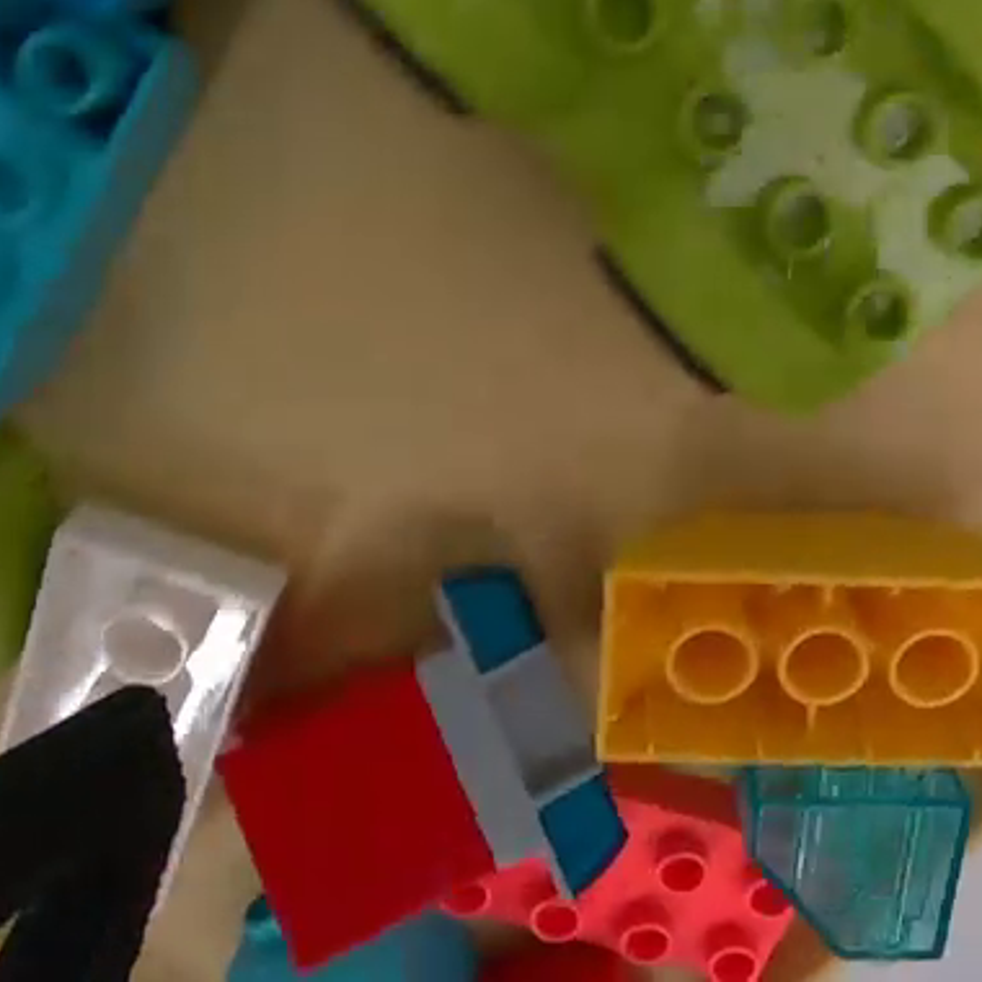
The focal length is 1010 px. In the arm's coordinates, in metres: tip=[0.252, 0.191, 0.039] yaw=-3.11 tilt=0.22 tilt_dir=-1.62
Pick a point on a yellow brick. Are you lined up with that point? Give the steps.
Yellow brick: pixel (825, 634)
Going straight down, the gripper lands at: (635, 484)
Error right in the picture ≈ 0.029 m
Error up in the picture ≈ -0.020 m
Picture right, in the arm's axes = (cos(yaw), sin(yaw)) = (cos(-3.11), sin(-3.11)) = (-1.000, -0.032)
Picture up, in the arm's axes = (-sin(yaw), cos(yaw)) = (0.032, -1.000)
Move = error right · picture right + error up · picture up = 0.029 · (-1.000, -0.032) + (-0.020) · (0.032, -1.000) = (-0.030, 0.019) m
New position = tip + move = (0.252, 0.191) + (-0.030, 0.019) = (0.222, 0.210) m
Length of the move = √((-0.030)² + 0.019²) = 0.036 m
Lined up (within 0.02 m)? 0.036 ≥ 0.02, so no
